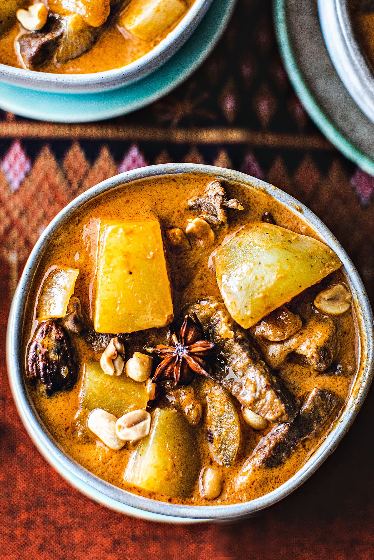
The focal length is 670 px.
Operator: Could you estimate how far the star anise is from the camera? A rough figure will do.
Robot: 26 cm
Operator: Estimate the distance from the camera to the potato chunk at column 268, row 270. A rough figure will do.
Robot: 26 cm
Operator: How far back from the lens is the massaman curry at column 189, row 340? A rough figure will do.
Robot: 27 cm
